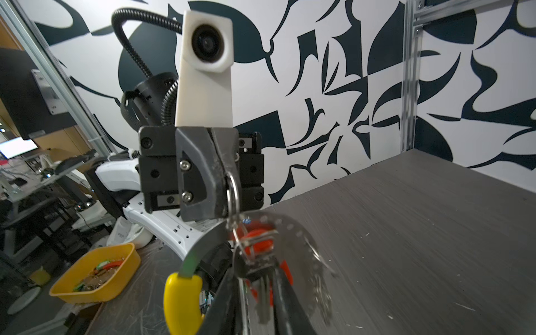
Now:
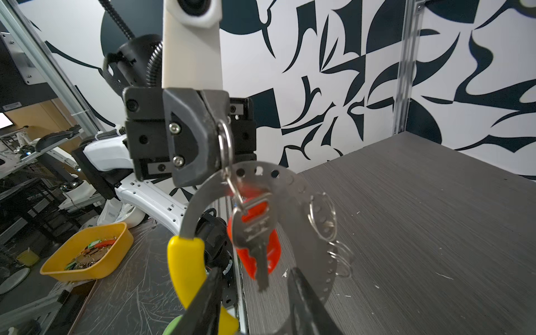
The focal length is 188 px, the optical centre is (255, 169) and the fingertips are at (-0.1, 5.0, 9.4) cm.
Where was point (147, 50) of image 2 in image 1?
[162, 87]
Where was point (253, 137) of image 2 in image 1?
[261, 170]
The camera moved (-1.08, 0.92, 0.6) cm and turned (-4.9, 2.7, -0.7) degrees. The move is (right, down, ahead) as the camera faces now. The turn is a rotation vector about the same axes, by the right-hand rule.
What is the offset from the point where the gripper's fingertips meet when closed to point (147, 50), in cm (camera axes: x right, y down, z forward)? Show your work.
Match in image 1: (162, 87)
Lens distortion: small, but non-square pixels can throw off triangulation
Estimated depth ≈ 18.7 cm
Right of the camera ≈ -10.7 cm
Down from the camera ≈ -11.1 cm
Offset = (right, down, depth) − fingertips = (-10.7, -11.1, 18.7) − (-0.1, 5.0, 9.4) = (-10.6, -16.1, 9.3) cm
Would the fingertips close on that exact spot? no
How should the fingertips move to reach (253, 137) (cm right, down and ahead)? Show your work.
Match in image 1: (261, 170)
Lens distortion: small, but non-square pixels can throw off triangulation
Estimated depth ≈ 17.4 cm
Right of the camera ≈ -0.2 cm
Down from the camera ≈ -2.7 cm
Offset = (right, down, depth) − fingertips = (-0.2, -2.7, 17.4) − (-0.1, 5.0, 9.4) = (-0.1, -7.7, 8.0) cm
Would the fingertips close on that exact spot? no
